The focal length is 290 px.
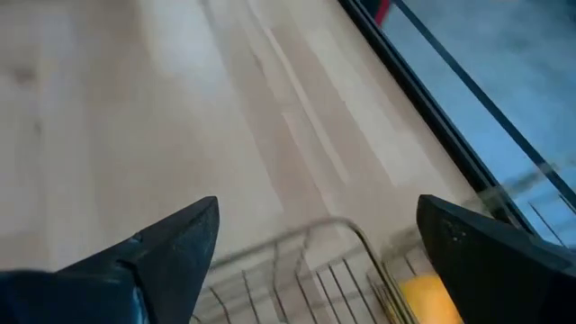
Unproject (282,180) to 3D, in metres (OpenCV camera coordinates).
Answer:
(-0.006, 0.023, 0.353)

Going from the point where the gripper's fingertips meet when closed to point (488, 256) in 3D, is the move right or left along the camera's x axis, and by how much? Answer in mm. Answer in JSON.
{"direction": "right", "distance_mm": 40}

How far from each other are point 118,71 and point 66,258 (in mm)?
248

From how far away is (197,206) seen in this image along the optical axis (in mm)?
95

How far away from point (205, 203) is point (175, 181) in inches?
10.30

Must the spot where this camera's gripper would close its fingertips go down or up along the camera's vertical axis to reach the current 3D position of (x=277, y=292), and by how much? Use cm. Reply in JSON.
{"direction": "down", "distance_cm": 11.5}

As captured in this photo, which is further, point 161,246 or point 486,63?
point 486,63

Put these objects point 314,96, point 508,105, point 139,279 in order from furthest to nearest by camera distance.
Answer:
point 508,105 → point 314,96 → point 139,279

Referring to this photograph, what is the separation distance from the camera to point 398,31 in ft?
6.089

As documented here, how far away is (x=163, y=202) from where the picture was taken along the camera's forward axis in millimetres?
325

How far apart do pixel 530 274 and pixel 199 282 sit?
84mm

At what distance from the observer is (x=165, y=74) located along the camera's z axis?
1.337 feet

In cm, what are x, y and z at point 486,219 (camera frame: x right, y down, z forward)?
(5.6, 1.6, 8.1)

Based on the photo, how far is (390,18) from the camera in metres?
1.912

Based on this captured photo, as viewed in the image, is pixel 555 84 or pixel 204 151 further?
pixel 555 84

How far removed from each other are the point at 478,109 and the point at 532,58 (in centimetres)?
71.0

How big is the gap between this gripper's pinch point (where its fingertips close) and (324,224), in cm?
23.4

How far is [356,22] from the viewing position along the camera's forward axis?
1.650 feet

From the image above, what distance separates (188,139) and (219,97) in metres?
0.075

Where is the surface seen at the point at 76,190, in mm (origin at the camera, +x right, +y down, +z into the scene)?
(-232, 32, 319)

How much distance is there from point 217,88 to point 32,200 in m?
0.245

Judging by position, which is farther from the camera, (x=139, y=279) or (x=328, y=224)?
(x=328, y=224)

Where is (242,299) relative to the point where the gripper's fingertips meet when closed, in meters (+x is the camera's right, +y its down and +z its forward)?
(-0.055, 0.119, 0.180)

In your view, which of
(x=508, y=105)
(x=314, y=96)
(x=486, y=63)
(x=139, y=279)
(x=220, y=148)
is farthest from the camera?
(x=486, y=63)

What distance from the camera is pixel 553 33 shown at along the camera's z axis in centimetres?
203.8

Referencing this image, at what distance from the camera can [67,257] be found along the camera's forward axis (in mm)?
288

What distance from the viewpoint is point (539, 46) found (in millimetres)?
1957
